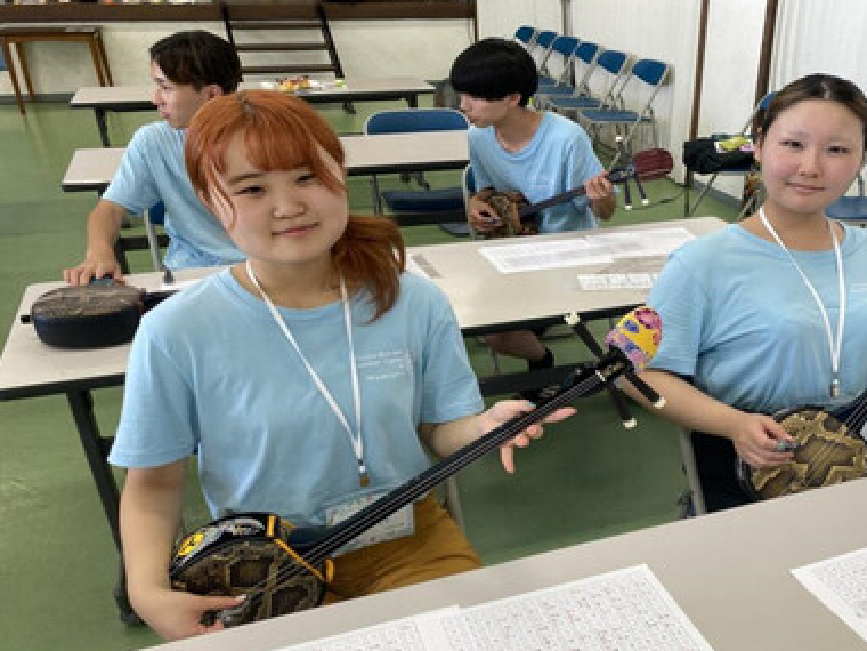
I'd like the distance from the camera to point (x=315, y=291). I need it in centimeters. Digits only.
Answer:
112.1
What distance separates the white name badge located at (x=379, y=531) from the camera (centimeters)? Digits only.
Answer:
119.1
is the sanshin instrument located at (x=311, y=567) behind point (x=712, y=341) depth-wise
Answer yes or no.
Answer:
No.
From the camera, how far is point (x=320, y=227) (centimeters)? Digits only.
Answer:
105.6
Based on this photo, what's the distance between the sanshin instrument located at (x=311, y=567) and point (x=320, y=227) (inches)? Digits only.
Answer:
14.5
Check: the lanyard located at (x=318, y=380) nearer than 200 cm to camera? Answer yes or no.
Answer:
Yes.
